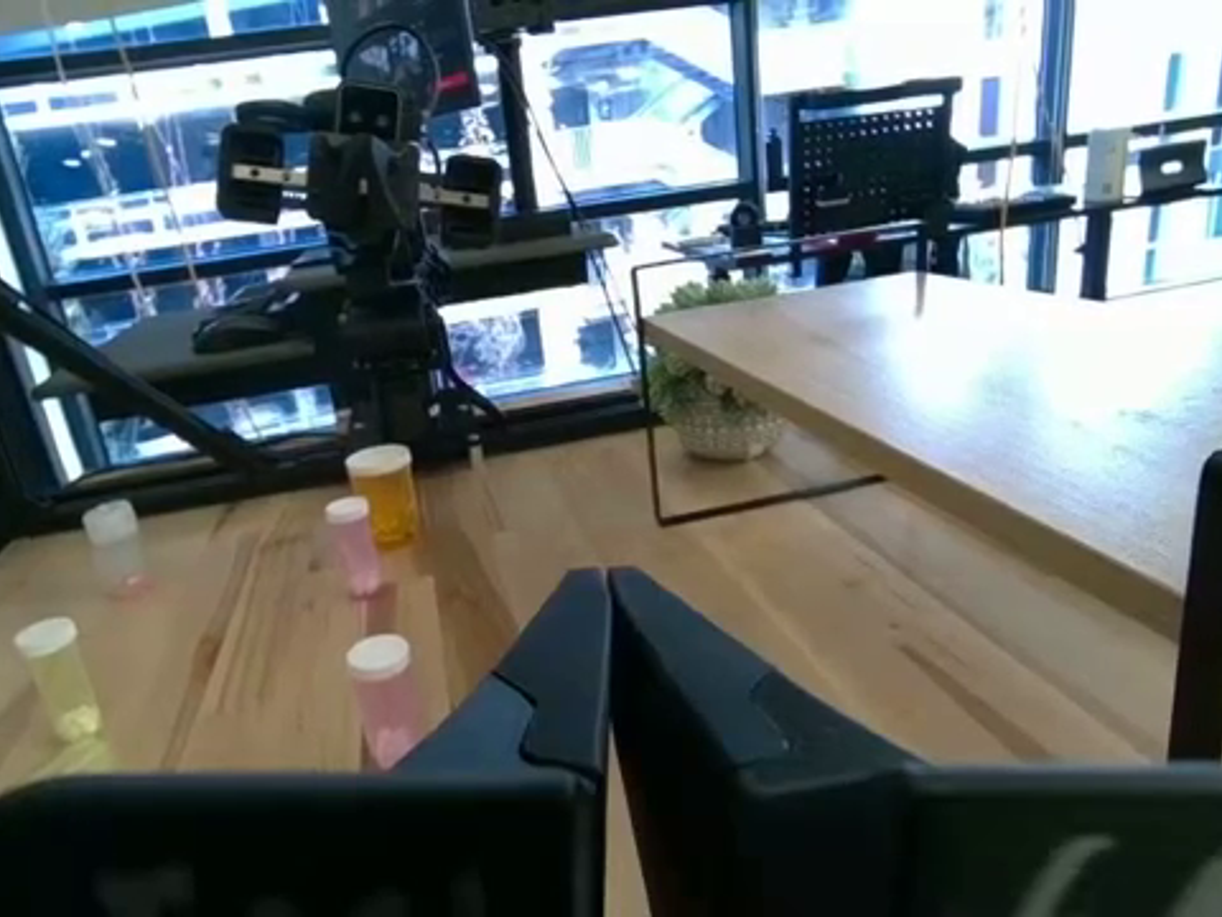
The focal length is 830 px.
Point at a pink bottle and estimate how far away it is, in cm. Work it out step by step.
Pixel: (347, 510)
Opposite edges: (344, 498), (364, 595)
Size in the image = sqrt((364 - 344)**2 + (595 - 498)**2) = 99 px
Actual size ~ 6.7 cm
Depth = focal length * actual size / size in the image = 830 * 6.7 / 99 = 56.2 cm
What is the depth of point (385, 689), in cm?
34.6
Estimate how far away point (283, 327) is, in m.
1.128
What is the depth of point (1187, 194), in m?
2.657
